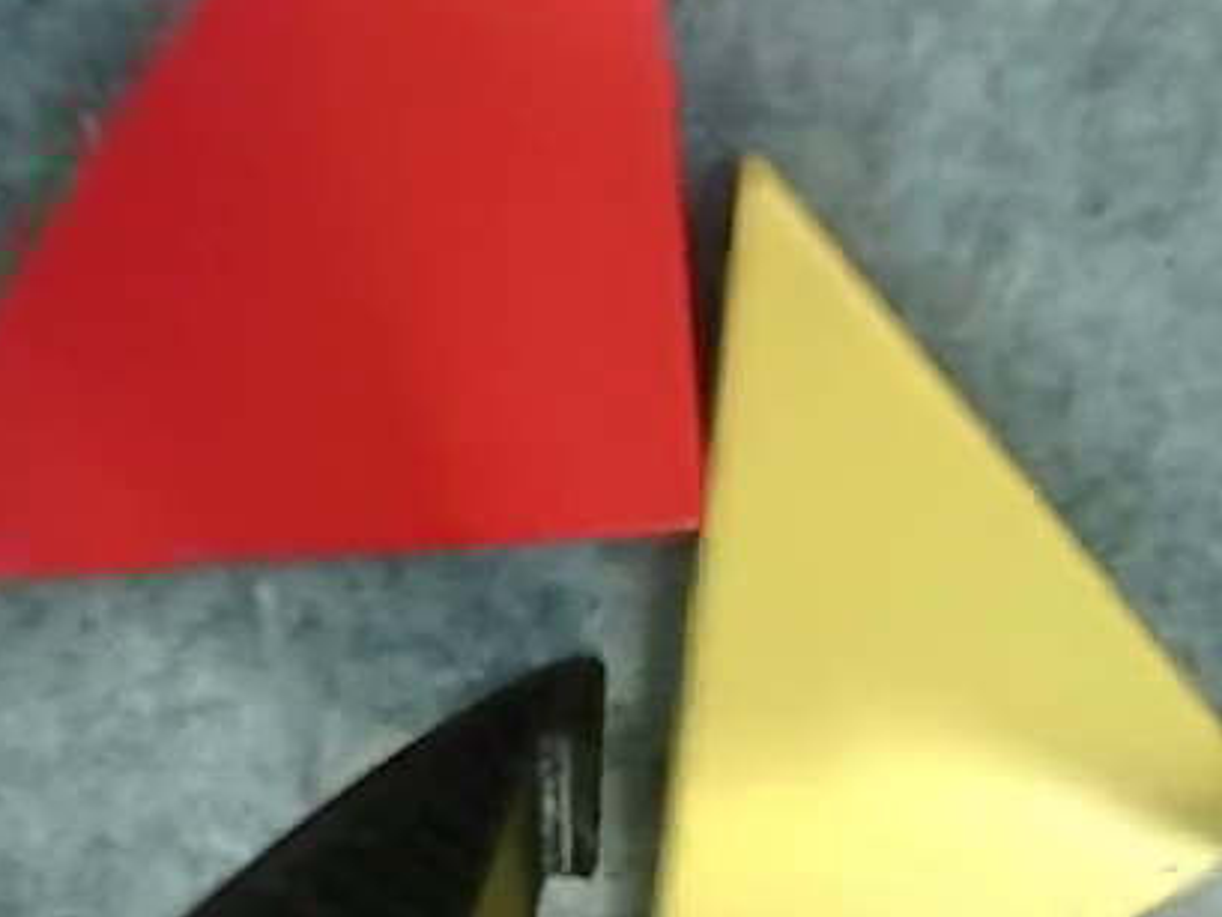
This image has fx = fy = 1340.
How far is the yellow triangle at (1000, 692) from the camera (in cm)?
10.7
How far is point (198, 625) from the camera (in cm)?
11.5
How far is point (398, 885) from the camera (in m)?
0.092
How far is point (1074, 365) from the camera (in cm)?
10.5
